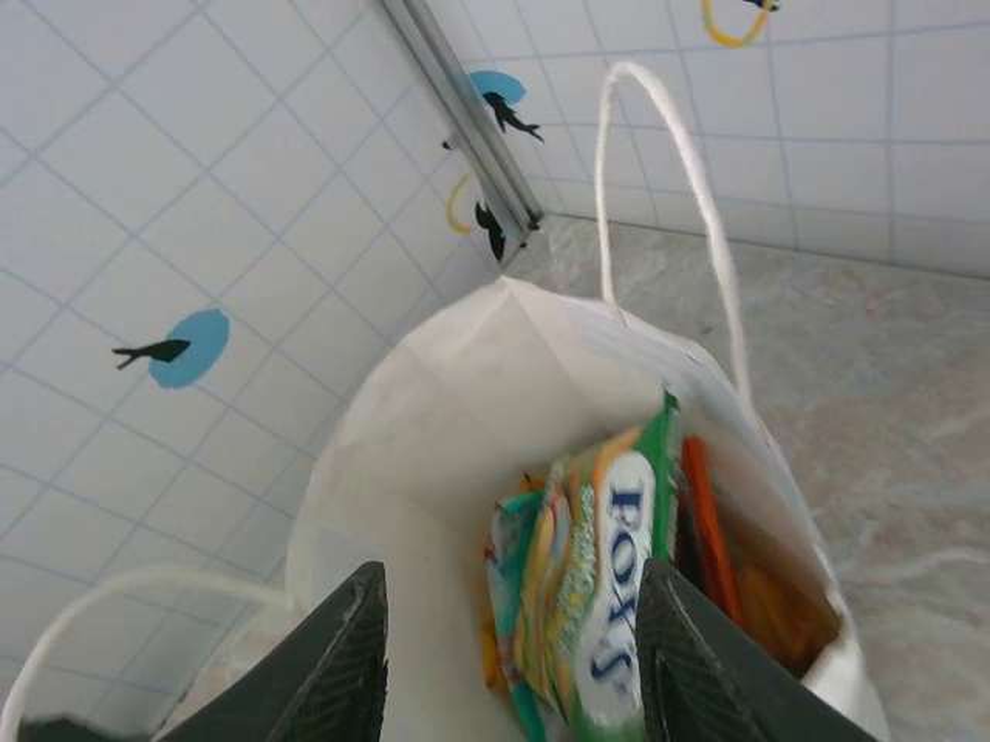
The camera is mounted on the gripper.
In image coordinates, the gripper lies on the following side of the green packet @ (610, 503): left.
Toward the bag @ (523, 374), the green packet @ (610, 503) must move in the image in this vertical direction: up.
